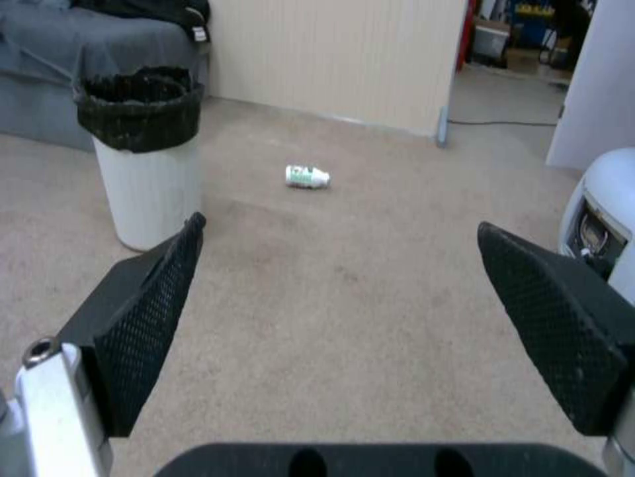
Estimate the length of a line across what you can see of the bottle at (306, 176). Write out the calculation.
Real size ≈ 13.7 cm
Endpoints: (286, 175), (330, 178)
Size in pixels = sqrt((330 - 286)^2 + (178 - 175)^2) = 44 px
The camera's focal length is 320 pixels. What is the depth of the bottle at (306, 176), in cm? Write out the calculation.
Distance from the camera = focal length * real size / size in pixels = 320 * 13.7 / 44 = 99.6 cm
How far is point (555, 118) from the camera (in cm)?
206.4
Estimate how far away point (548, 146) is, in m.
1.589
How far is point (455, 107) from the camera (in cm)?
202.8
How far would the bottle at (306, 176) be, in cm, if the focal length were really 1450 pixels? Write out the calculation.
Distance from the camera = focal length * real size / size in pixels = 1450 * 13.7 / 44 = 451.5 cm
